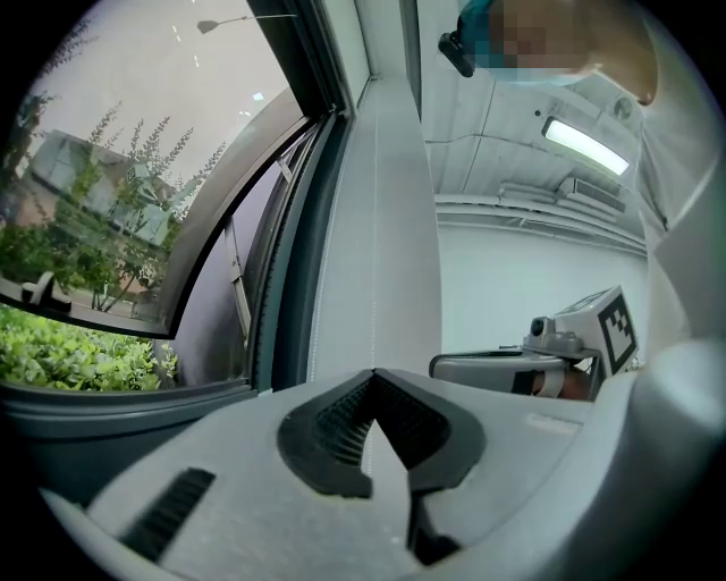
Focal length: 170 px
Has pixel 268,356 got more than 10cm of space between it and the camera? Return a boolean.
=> true
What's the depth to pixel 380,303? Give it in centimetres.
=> approximately 28.6cm
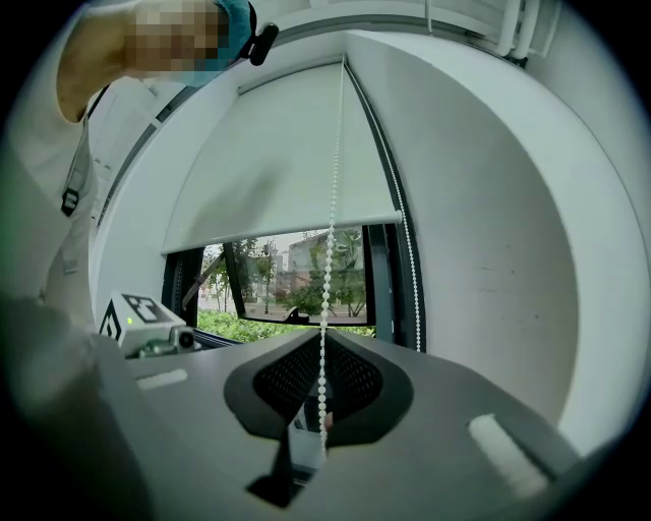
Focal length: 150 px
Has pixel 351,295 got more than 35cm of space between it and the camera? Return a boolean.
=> true
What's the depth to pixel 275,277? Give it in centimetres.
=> approximately 65.5cm
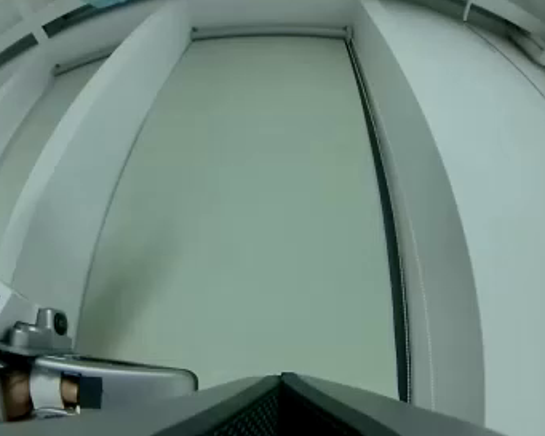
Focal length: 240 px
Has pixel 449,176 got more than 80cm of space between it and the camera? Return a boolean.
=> false
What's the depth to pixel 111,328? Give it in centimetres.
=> approximately 43.9cm
